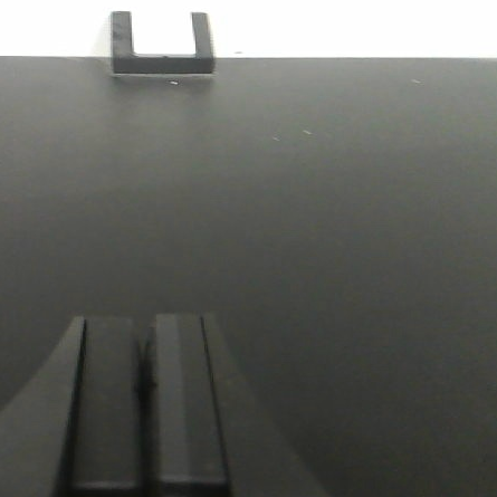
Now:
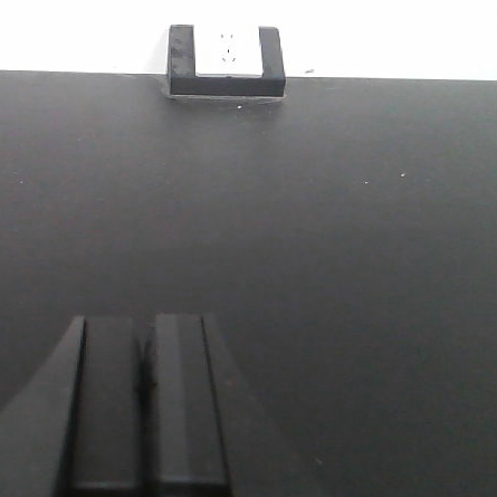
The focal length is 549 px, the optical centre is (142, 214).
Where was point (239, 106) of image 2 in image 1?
[175, 83]
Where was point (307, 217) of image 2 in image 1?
[224, 164]
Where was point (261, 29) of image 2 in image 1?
[193, 14]
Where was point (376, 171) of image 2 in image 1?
[286, 129]
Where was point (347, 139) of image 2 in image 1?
[265, 106]
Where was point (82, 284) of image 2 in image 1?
[32, 217]
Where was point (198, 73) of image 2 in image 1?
[137, 53]
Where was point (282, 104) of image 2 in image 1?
[212, 80]
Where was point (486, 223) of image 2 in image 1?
[369, 164]
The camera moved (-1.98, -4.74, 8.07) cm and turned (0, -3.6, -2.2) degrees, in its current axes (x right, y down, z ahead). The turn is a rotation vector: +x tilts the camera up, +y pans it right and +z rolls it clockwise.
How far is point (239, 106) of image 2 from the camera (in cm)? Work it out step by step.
In image 1: (175, 83)
Lens distortion: small
Without the rotation = (175, 83) rotated by (0, 3.6, 2.2) degrees = (215, 84)
Disparity in x = 215 − 239 = -24 px
Pixels from centre = 215 − 142 = 73 px
Depth = (focal length × move right − pixels from centre × move ahead) / disparity = (549 × (-1.98) − 73 × 8.07) / (-24) = (-1087.02 − 589.11) / (-24) = -1676.13 / (-24) = 69.8 cm
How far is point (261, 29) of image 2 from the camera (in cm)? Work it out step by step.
In image 1: (193, 14)
Lens distortion: small
Without the rotation = (193, 14) rotated by (0, 3.6, 2.2) degrees = (236, 15)
Disparity in x = 236 − 261 = -25 px
Pixels from centre = 236 − 142 = 94 px
Depth = (focal length × move right − pixels from centre × move ahead) / disparity = (549 × (-1.98) − 94 × 8.07) / (-25) = (-1087.02 − 758.58) / (-25) = -1845.6 / (-25) = 73.8 cm
